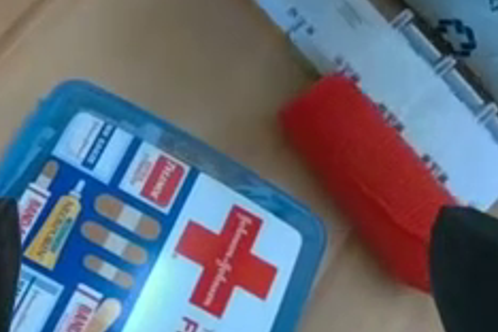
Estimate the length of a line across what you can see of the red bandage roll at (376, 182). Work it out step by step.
Real size ≈ 4.3 cm
Edges: (343, 209), (414, 152)
Apparent size = sqrt((414 - 343)^2 + (209 - 152)^2) = 91 px
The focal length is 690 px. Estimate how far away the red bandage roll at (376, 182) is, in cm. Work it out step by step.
Distance from the camera = focal length * real size / apparent size = 690 * 4.3 / 91 = 32.6 cm
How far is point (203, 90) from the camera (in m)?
0.345
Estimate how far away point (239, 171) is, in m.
0.294
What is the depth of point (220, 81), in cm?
34.8
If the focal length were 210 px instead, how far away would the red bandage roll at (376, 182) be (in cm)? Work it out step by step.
Distance from the camera = focal length * real size / apparent size = 210 * 4.3 / 91 = 9.9 cm
